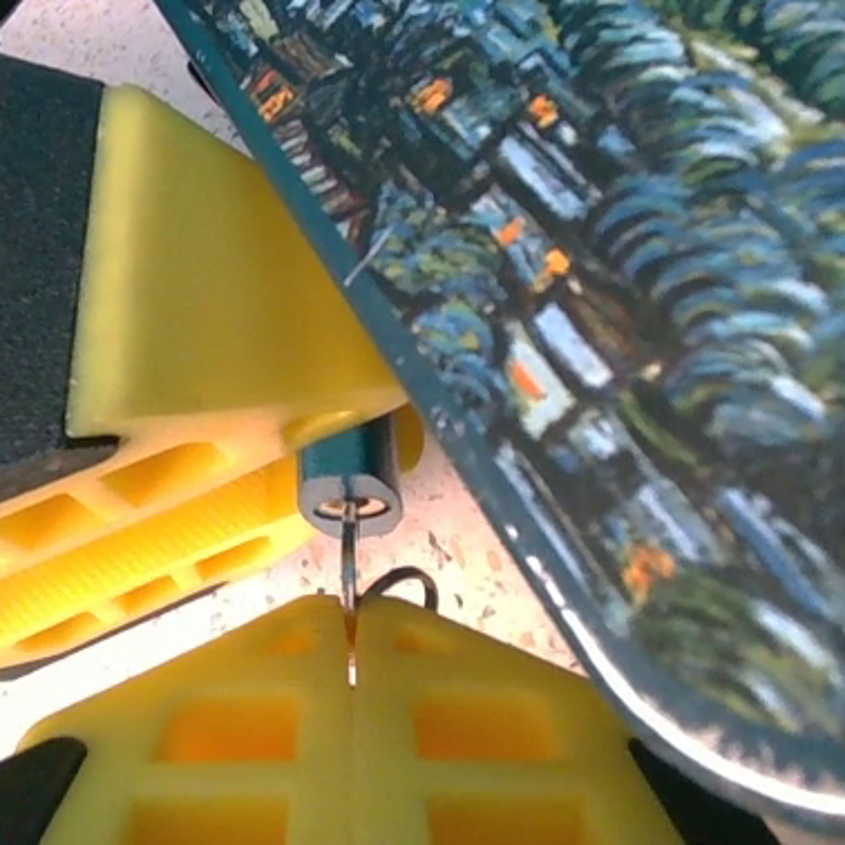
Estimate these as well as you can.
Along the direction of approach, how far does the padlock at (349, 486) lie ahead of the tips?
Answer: Approximately 0.5 cm.
